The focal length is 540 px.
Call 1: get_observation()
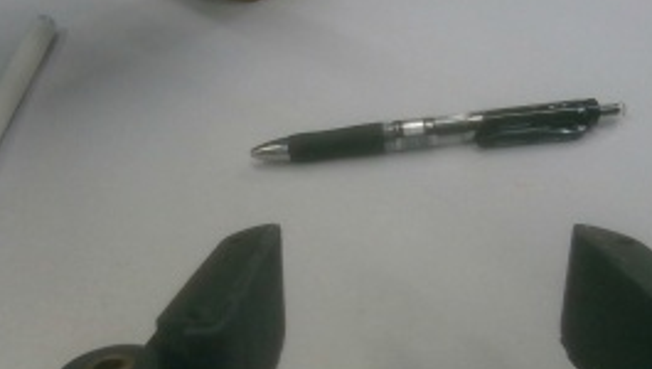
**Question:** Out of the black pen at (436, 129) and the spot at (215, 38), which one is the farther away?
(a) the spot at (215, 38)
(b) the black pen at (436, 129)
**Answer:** a

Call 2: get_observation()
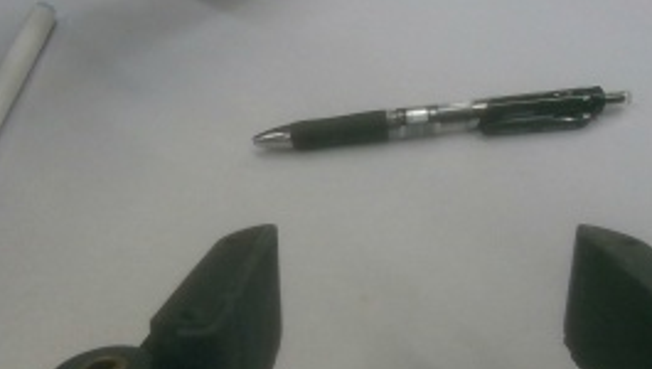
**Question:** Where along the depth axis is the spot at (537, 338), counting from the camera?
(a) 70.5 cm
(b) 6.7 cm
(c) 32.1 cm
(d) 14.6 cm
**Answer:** d

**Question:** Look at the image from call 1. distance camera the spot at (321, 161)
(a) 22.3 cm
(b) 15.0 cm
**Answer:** a

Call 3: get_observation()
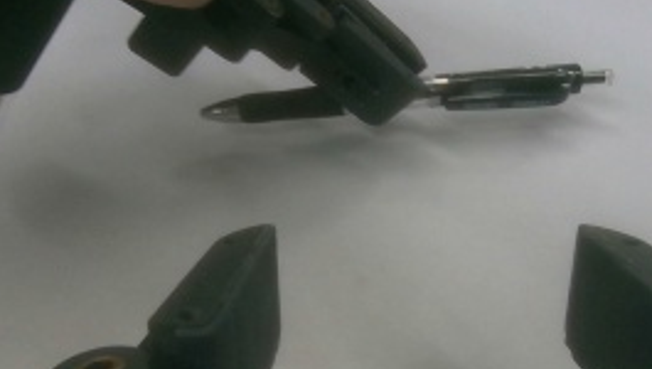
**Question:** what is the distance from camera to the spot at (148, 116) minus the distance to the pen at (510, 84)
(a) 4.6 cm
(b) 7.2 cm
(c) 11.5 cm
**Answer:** a

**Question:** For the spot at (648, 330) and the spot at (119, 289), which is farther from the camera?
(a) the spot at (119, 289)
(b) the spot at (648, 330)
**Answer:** a

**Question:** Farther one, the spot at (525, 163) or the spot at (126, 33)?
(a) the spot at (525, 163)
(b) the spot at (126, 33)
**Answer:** b

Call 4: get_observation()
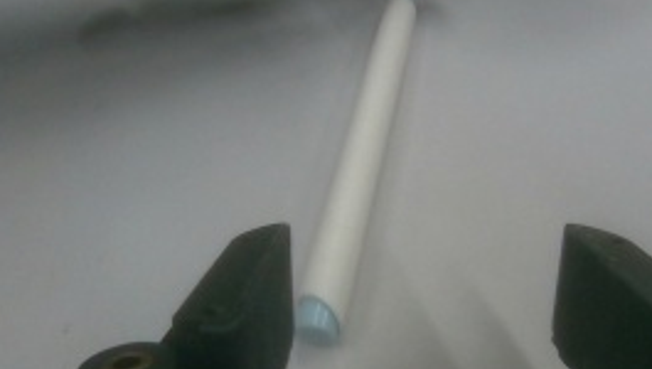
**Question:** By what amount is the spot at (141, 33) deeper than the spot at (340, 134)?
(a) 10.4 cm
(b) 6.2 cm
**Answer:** b

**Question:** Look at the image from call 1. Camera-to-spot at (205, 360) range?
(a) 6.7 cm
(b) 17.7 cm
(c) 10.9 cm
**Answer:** a

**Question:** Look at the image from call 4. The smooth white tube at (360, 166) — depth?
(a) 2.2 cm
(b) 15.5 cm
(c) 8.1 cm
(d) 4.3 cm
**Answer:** b

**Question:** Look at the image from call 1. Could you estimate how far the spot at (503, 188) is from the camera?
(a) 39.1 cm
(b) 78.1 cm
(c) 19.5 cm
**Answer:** c

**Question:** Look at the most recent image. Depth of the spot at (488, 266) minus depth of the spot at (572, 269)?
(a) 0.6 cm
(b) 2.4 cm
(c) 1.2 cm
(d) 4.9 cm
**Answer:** d

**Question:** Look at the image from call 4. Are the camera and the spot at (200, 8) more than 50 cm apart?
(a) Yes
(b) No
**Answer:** b

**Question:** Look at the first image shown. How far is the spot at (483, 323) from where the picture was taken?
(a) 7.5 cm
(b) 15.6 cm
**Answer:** b

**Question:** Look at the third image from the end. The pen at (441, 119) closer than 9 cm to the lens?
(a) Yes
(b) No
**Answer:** b

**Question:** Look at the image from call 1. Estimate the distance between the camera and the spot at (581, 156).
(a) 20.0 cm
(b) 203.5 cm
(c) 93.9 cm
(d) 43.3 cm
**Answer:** a

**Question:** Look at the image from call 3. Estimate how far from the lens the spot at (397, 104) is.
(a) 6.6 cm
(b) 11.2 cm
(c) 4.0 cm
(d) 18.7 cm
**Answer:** d

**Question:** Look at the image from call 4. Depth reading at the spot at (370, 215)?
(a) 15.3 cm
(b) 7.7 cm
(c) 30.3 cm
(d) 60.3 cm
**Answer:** a

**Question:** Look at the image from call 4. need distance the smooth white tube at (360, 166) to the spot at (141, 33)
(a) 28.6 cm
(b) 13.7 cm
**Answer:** b

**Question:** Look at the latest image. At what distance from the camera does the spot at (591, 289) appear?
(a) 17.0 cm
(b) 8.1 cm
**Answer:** b

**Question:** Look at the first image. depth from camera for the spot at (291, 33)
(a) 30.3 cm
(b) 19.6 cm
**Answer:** a

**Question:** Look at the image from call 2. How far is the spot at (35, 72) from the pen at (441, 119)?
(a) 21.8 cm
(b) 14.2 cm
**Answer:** a

